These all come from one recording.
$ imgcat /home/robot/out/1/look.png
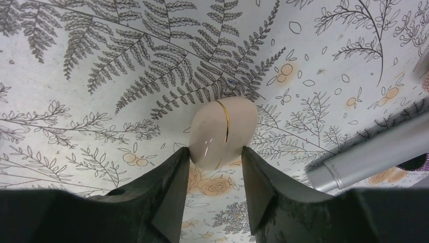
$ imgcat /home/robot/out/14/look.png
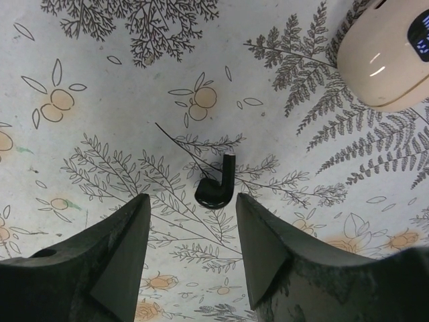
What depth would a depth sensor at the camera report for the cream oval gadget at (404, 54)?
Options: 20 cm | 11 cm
11 cm
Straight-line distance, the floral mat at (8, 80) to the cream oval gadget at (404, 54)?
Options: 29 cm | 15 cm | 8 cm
15 cm
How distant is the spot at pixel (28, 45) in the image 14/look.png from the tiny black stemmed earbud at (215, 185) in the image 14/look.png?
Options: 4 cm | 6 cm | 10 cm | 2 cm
10 cm
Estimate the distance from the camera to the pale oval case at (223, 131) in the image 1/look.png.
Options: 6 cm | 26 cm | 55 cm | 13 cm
13 cm
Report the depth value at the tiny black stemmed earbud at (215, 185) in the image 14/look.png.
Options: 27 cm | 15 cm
15 cm
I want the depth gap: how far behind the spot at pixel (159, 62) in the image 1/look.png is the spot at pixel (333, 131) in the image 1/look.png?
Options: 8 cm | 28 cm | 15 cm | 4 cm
8 cm
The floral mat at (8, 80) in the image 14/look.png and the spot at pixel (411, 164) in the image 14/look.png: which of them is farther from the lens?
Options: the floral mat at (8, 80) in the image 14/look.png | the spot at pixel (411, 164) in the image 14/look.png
the spot at pixel (411, 164) in the image 14/look.png
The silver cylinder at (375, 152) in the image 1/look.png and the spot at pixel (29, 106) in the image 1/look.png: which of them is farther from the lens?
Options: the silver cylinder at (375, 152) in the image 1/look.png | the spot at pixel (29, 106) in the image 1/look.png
the silver cylinder at (375, 152) in the image 1/look.png
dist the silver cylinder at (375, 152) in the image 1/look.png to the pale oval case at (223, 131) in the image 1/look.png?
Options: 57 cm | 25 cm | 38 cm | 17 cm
17 cm
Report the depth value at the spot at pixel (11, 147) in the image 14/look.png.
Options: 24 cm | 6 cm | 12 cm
12 cm
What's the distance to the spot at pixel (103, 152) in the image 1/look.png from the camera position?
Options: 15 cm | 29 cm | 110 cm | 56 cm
15 cm
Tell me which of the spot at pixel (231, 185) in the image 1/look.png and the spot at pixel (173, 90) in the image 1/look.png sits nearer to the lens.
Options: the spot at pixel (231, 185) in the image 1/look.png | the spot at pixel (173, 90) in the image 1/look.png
the spot at pixel (173, 90) in the image 1/look.png
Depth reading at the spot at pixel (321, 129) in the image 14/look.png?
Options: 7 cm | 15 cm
15 cm
